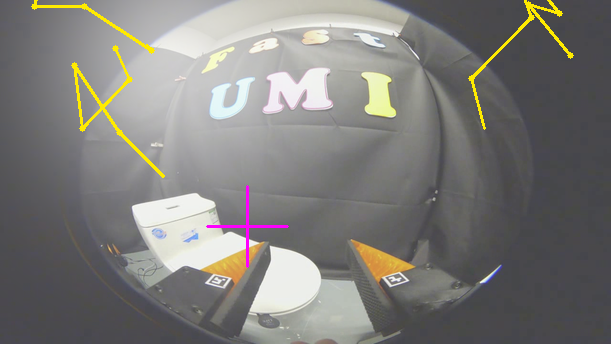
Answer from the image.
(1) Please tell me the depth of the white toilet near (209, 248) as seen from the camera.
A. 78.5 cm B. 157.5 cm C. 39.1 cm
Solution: C.
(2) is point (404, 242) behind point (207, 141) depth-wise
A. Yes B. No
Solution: B.
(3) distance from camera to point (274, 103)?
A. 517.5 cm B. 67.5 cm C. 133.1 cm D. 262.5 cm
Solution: B.
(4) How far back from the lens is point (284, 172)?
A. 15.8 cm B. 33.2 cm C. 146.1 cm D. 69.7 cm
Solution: D.
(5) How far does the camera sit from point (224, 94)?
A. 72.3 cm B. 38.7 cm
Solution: A.
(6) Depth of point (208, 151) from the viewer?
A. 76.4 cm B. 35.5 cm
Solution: A.
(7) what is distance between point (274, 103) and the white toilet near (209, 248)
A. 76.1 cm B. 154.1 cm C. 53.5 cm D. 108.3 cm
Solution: A.
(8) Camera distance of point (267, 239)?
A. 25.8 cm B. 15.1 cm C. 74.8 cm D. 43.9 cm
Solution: C.
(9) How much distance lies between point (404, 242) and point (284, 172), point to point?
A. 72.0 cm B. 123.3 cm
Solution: A.
